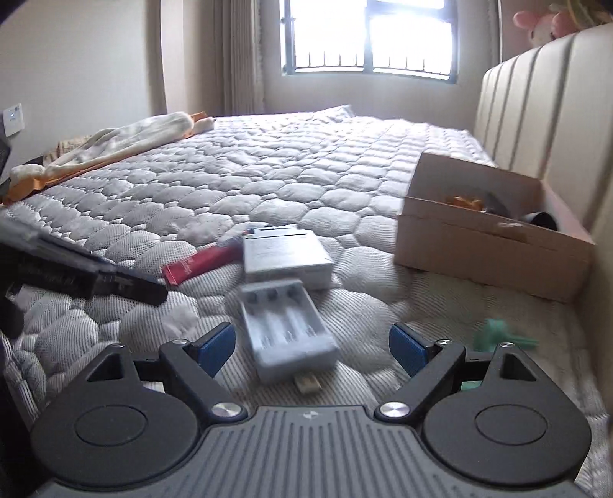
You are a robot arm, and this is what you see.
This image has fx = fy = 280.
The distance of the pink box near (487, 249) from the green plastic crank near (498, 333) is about 8.6 centimetres.
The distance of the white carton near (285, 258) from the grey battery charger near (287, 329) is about 6.2 centimetres.
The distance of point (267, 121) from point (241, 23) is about 154.5 centimetres.
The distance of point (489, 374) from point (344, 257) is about 20.9 centimetres.
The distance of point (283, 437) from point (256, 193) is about 39.7 centimetres.
